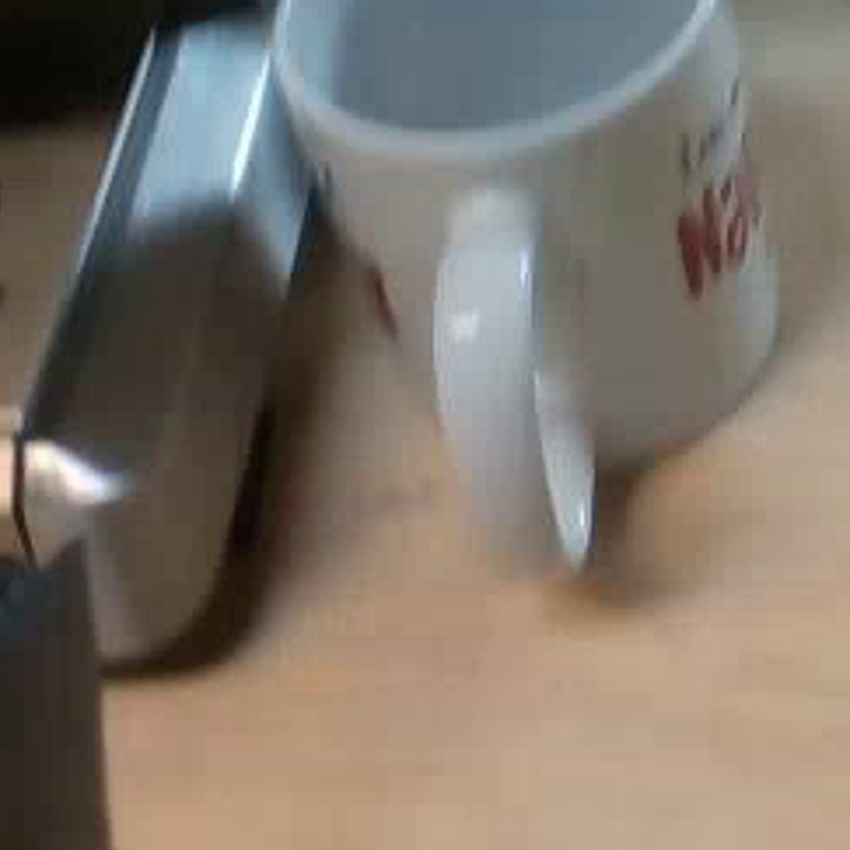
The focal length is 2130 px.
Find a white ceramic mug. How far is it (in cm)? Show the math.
Position in the image: (585, 236)
Edges: (377, 267), (744, 120)
Size in pixels = sqrt((744 - 377)^2 + (267 - 120)^2) = 395 px
Real size: about 7.0 cm
Distance = focal length * real size / size in pixels = 2130 * 7.0 / 395 = 37.7 cm
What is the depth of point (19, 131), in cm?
42.7
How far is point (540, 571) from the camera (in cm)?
36.4
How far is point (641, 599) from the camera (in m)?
0.39
